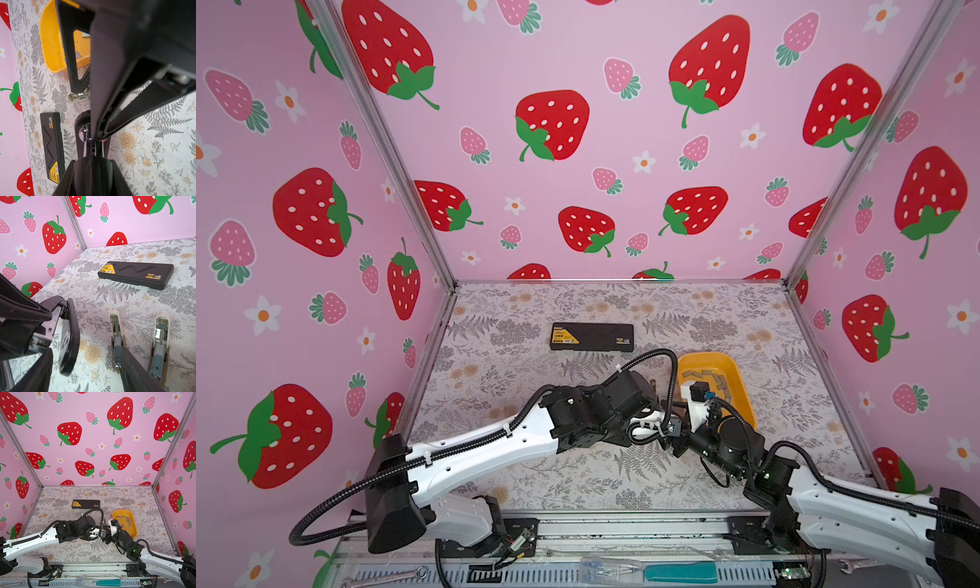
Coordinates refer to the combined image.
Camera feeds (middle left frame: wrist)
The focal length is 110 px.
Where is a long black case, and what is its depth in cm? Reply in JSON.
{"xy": [135, 273], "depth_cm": 36.7}
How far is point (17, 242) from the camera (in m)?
0.593
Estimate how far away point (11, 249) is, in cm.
57.8
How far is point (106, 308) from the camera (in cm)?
34.6
